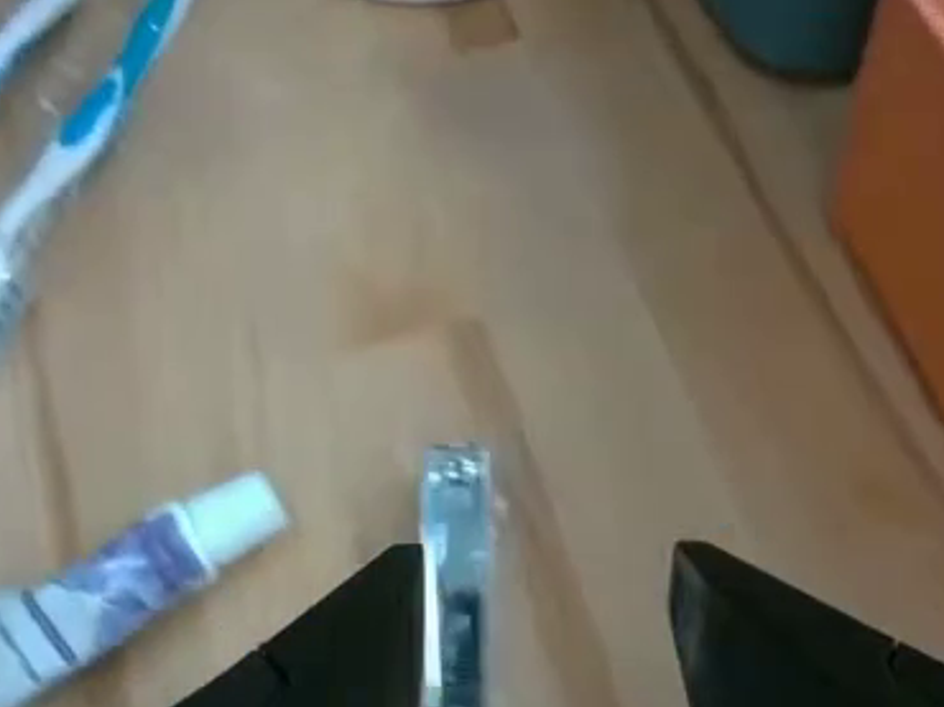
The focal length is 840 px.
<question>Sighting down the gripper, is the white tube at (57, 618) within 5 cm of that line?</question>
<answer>No.</answer>
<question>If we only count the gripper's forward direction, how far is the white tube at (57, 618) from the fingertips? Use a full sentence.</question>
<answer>Projected onto the approach axis, the distance from the fingertips to the white tube at (57, 618) comes to 58 mm.</answer>
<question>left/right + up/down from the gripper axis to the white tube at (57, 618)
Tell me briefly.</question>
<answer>The gripper should go 103 mm left and 40 mm down.</answer>
